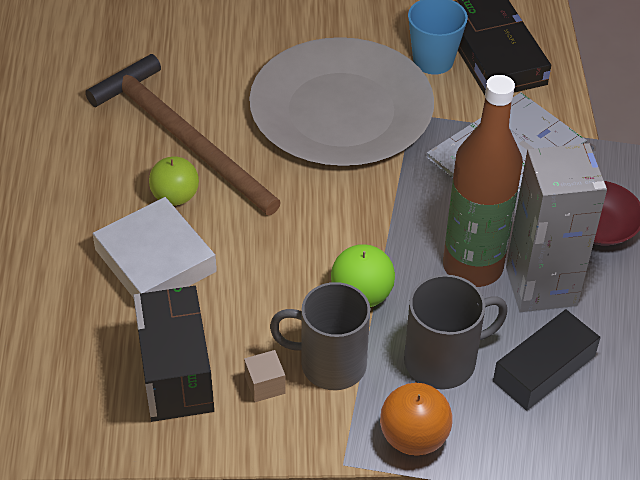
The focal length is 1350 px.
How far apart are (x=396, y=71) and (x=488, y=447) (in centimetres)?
60.5

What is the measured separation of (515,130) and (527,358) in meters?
0.398

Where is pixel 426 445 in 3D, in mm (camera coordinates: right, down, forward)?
(115, 221, 1454)

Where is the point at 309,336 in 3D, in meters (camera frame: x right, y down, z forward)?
(-0.012, 0.107, 1.494)

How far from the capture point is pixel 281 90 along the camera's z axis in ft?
6.107

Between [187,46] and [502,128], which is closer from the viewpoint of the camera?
[502,128]

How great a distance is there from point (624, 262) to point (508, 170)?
0.262 meters

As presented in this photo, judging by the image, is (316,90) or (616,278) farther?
(316,90)

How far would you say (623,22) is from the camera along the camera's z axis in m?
3.372

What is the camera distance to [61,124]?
1827mm

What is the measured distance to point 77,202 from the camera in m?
1.735

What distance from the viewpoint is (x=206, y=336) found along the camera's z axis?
62.95 inches

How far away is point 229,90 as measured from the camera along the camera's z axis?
1.873 metres

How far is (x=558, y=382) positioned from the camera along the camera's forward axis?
1550 millimetres

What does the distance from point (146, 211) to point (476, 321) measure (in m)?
0.438

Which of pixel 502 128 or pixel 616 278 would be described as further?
pixel 616 278

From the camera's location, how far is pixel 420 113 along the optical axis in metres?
1.823
